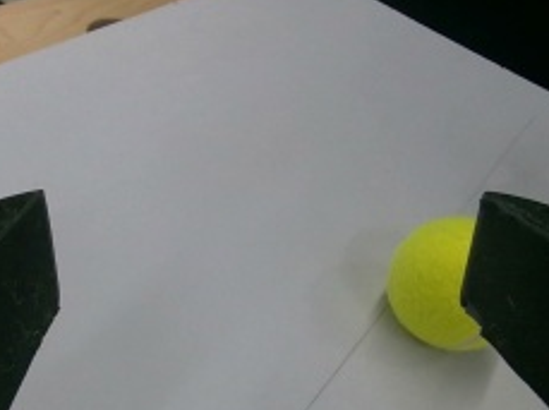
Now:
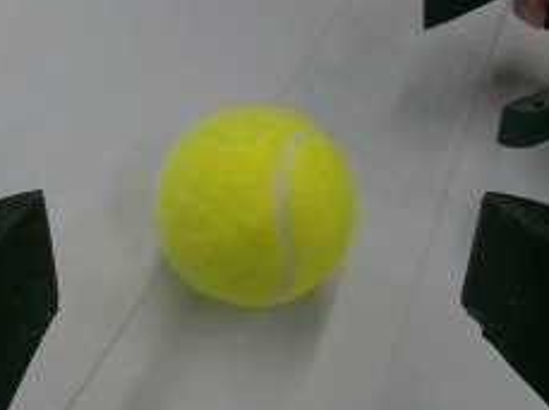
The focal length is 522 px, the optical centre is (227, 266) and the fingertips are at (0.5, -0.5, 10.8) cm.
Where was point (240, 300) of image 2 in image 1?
[442, 344]
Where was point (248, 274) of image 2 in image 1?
[456, 323]
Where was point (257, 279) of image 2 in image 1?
[461, 328]
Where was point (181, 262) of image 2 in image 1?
[406, 311]
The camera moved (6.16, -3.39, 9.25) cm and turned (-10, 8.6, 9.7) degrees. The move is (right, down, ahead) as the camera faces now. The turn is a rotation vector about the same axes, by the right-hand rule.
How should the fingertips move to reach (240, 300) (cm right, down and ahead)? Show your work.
Match in image 1: (442, 344)
Lens distortion: small
Corrected for the turn = (442, 344) rotated by (10, -8.6, -9.7) degrees = (356, 222)
Parallax in x = 356 − 240 = 116 px
Pixels from centre = 356 − 227 = 129 px
Depth = (focal length × move right − pixels from centre × move ahead) ÷ parallax = (522 × 6.16 − 129 × 9.25) ÷ 116 = (3215.52 − 1193.25) ÷ 116 = 2022.27 ÷ 116 = 17.4 cm
Right of the camera = (x − centre x) × depth ÷ focal length = (240 − 227) × 17.4 ÷ 522 = 0.4 cm
Down from the camera = (y − centre y) × depth ÷ focal length = (300 − 266) × 17.4 ÷ 522 = 1.1 cm
From the fingertips = (right, down, depth) − fingertips = (0.4, 1.1, 17.4) − (0.5, -0.5, 10.8) = (-0.1, 1.6, 6.6) cm
If I closed now, would that point be between the fingertips? no
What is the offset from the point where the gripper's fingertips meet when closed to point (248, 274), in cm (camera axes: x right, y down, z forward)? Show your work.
Match in image 1: (456, 323)
Lens distortion: small
Corrected for the turn = (456, 323) rotated by (10, -8.6, -9.7) degrees = (367, 200)
Parallax in x = 367 − 248 = 119 px
Pixels from centre = 367 − 227 = 140 px
Depth = (focal length × move right − pixels from centre × move ahead) ÷ parallax = (522 × 6.16 − 140 × 9.25) ÷ 119 = (3215.52 − 1295) ÷ 119 = 1920.52 ÷ 119 = 16.1 cm
Right of the camera = (x − centre x) × depth ÷ focal length = (248 − 227) × 16.1 ÷ 522 = 0.6 cm
Down from the camera = (y − centre y) × depth ÷ focal length = (274 − 266) × 16.1 ÷ 522 = 0.2 cm
From the fingertips = (right, down, depth) − fingertips = (0.6, 0.2, 16.1) − (0.5, -0.5, 10.8) = (0.1, 0.7, 5.3) cm
If I closed now, would that point be between the fingertips? no
